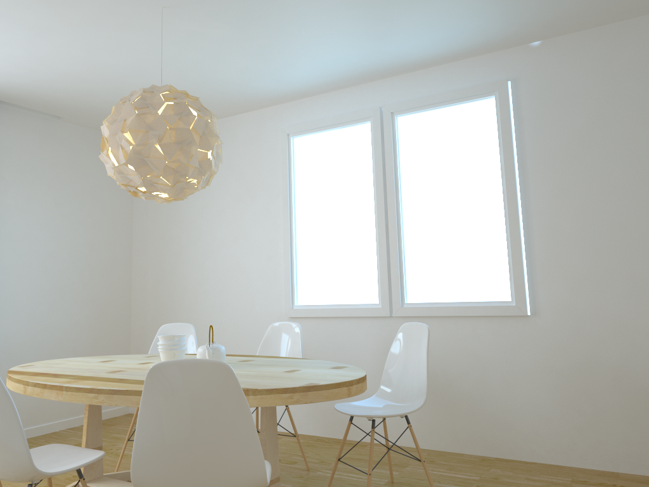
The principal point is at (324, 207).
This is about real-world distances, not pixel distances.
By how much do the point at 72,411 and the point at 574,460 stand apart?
4.01 m

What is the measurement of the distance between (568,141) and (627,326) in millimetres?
1181

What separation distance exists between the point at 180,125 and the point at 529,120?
2290 millimetres

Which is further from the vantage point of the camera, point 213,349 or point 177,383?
point 213,349

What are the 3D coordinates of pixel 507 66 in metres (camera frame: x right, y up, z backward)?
(1.26, 0.97, -3.85)

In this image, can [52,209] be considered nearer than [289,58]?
No

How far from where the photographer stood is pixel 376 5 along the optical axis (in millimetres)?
3217

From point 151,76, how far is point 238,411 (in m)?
3.07

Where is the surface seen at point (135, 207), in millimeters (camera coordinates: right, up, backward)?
(-1903, 11, -5662)

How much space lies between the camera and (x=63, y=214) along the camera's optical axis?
16.4 ft

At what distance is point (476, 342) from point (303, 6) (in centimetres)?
241

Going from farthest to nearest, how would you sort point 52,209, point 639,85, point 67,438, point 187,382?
point 52,209 → point 67,438 → point 639,85 → point 187,382

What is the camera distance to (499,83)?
12.5ft

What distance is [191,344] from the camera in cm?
401

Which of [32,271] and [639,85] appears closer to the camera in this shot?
[639,85]

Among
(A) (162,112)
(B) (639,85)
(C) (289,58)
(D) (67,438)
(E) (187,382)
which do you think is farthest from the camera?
(D) (67,438)

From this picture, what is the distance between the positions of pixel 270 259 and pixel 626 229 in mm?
2659

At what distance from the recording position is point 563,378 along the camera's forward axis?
3.45 m

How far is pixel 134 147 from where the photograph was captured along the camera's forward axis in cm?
272

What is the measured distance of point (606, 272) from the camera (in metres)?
3.40

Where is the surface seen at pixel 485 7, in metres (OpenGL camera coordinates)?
(0.94, 1.17, -3.28)

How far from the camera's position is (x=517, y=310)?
360 cm

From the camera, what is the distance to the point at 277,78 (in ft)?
14.0
